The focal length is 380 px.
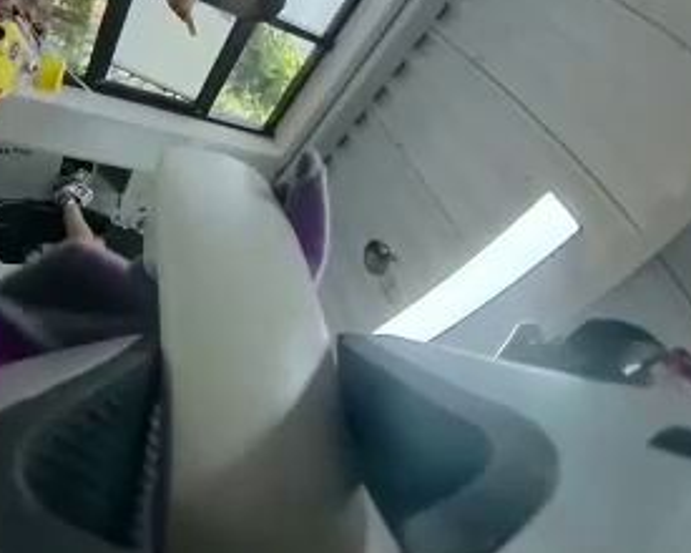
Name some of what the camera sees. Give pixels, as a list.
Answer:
- cream handset [239, 358]

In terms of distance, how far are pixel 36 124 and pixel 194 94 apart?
121.8 cm

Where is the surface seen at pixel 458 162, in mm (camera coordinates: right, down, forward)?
(683, -636, 2191)

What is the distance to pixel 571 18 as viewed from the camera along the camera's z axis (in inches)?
63.35

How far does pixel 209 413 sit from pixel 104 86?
8.914 feet

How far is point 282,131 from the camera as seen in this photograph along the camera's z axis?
9.505ft

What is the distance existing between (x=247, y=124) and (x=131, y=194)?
1.214 m

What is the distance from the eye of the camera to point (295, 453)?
0.092 meters

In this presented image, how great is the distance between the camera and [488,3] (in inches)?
75.23

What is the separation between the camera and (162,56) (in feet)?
6.624

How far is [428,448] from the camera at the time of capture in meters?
0.087

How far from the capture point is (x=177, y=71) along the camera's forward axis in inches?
85.42

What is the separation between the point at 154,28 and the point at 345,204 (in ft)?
6.120

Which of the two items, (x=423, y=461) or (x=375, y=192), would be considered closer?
(x=423, y=461)

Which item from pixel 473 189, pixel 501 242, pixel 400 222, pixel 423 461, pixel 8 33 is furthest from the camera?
pixel 400 222

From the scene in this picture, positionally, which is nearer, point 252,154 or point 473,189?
point 473,189

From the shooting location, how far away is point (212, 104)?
2480mm

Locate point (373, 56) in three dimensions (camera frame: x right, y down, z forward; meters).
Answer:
(0.252, -1.469, 2.325)
